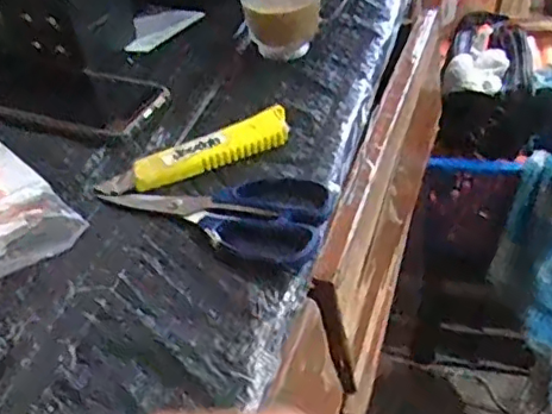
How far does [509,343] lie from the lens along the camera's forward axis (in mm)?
1173

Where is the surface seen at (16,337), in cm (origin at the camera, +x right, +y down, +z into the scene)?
(-15.3, 7.7, 39.7)

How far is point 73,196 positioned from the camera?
0.491 metres

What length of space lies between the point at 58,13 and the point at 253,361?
38.5cm

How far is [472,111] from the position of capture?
37.36 inches

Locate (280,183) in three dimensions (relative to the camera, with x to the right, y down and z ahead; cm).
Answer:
(0.3, -1.7, 48.4)

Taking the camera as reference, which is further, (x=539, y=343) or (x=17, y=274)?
(x=539, y=343)

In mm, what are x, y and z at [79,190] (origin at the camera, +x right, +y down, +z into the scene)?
(-145, -12, 496)

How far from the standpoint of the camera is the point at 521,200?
3.128ft

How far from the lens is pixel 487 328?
1.180 metres

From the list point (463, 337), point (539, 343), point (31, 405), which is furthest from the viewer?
point (463, 337)

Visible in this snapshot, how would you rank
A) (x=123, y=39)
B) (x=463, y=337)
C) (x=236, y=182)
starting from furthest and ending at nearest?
(x=463, y=337)
(x=123, y=39)
(x=236, y=182)

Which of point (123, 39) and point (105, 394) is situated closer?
point (105, 394)

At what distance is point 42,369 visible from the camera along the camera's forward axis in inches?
14.94

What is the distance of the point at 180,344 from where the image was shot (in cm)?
38.4

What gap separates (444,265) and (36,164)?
2.592 ft

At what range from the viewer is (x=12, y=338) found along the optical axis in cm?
39.6

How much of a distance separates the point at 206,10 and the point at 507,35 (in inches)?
22.88

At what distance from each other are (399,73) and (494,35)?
479 millimetres

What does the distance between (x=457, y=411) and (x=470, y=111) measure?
0.600 m

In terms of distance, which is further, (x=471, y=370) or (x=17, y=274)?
(x=471, y=370)

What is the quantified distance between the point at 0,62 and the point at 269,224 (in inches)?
14.64

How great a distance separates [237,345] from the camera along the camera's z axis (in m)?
0.382
